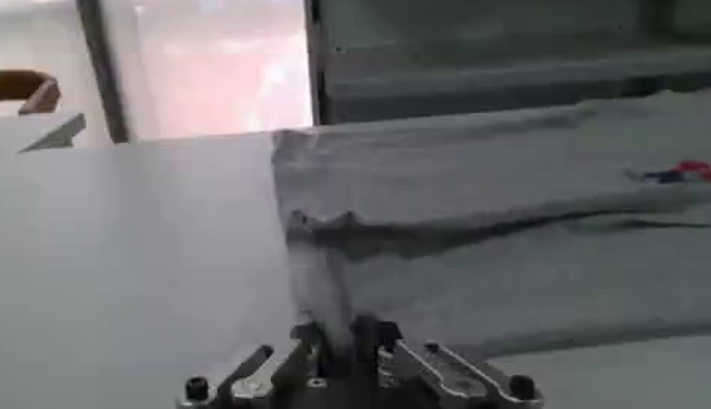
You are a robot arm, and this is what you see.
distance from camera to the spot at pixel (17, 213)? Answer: ~37.1cm
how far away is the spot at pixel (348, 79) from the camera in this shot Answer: ~107.9cm
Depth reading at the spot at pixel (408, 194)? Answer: ~35.5cm
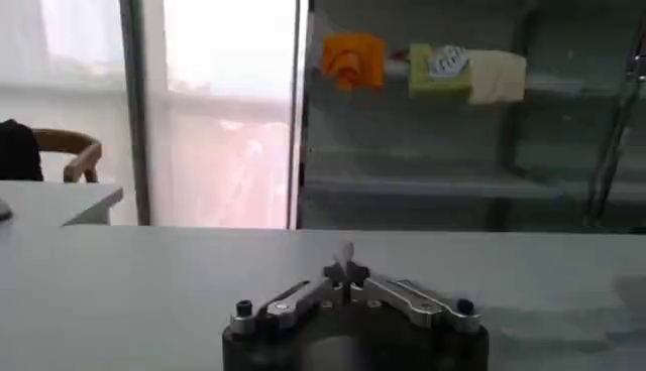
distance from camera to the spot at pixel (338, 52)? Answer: ~92.6cm
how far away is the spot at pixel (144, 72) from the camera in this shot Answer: ~144.0cm
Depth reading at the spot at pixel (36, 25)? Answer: ~136.5cm
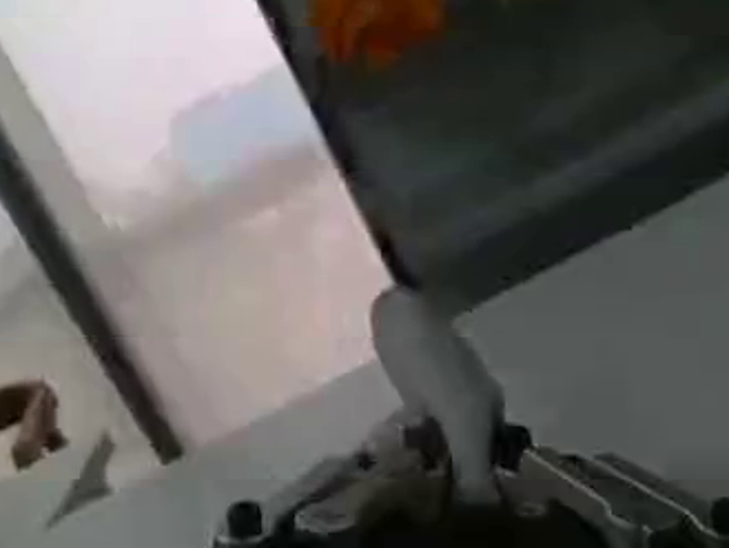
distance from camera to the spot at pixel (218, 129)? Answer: ~164.4cm
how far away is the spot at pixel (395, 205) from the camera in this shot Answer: ~148.0cm
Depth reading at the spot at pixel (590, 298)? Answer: ~51.6cm
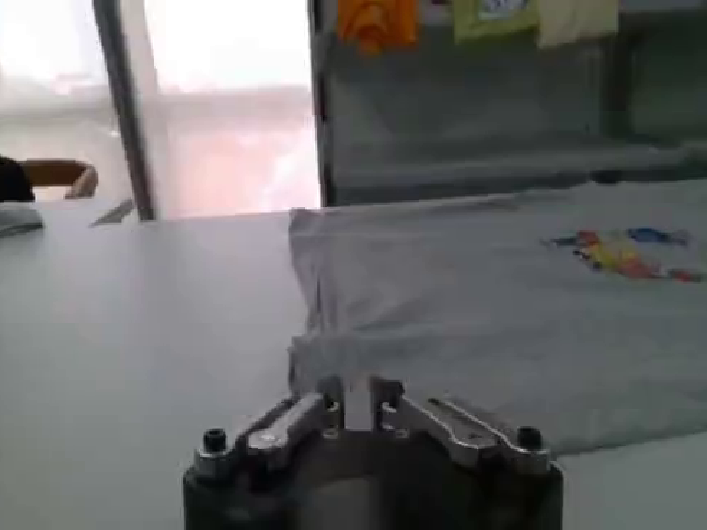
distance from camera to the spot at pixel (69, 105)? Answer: ~166.1cm
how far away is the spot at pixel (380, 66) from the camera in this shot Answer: ~145.4cm
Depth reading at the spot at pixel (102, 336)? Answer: ~36.5cm
